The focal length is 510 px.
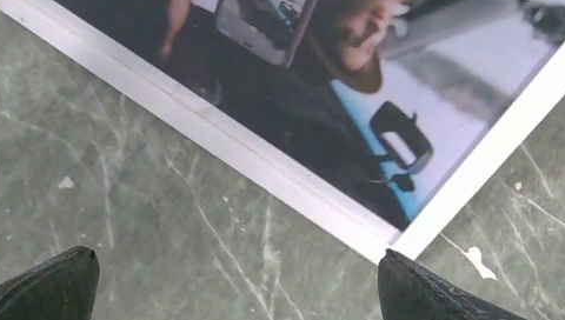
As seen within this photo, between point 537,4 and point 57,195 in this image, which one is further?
point 57,195

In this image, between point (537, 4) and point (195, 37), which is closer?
point (537, 4)

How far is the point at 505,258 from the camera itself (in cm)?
44.4

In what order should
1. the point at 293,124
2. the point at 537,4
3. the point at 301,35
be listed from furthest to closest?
the point at 293,124, the point at 301,35, the point at 537,4

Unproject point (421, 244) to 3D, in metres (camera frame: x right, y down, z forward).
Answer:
(0.109, 0.067, 0.403)

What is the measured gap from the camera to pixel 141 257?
1.342 ft

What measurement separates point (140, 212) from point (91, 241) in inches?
1.85

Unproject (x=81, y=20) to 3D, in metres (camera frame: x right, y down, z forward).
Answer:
(-0.174, -0.120, 0.440)

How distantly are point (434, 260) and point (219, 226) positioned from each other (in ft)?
0.61

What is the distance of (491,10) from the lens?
331 mm

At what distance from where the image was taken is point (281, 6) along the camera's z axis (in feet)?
1.24

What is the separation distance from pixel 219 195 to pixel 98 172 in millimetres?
106

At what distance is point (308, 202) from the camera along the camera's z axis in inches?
16.69

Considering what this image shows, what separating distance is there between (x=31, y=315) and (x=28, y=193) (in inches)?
13.94

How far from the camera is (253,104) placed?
16.20 inches

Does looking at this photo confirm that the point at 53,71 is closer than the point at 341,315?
No

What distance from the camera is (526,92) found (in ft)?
1.11

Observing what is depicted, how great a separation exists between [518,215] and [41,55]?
0.45 meters

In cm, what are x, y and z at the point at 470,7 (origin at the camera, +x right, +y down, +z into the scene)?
(11.8, -9.6, 33.5)

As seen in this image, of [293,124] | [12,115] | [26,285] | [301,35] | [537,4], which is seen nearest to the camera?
[26,285]

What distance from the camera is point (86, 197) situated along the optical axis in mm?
421

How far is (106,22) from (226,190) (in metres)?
0.17

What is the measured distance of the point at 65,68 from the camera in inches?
18.08
